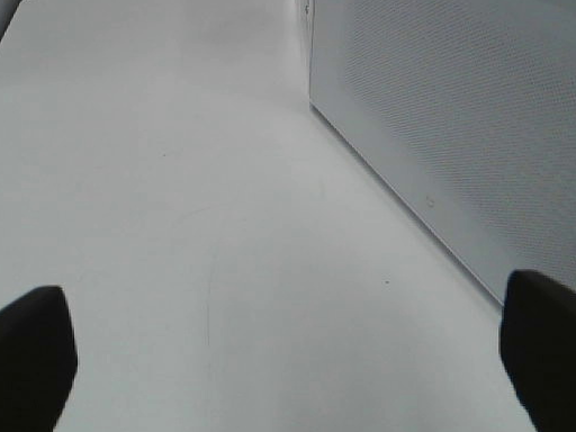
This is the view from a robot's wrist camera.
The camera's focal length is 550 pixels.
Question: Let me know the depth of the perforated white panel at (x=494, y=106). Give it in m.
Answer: 0.322 m.

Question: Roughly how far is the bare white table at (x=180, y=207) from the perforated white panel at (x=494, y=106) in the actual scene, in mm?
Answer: 250 mm.

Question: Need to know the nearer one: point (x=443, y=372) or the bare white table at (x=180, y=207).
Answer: Point (x=443, y=372).

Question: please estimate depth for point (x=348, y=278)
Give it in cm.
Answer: 40.6 cm.

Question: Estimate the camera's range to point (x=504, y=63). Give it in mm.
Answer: 303 mm.

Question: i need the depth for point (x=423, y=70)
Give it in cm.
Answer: 36.3 cm.

